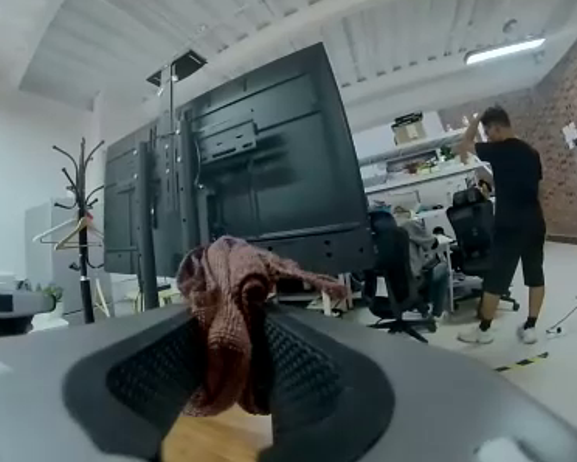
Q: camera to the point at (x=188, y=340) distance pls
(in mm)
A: Approximately 92 millimetres.
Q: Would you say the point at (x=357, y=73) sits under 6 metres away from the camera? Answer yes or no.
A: yes
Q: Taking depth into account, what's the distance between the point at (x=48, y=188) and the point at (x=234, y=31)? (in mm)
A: Best guess: 2325 millimetres.
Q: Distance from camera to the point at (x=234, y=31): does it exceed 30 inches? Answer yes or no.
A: yes
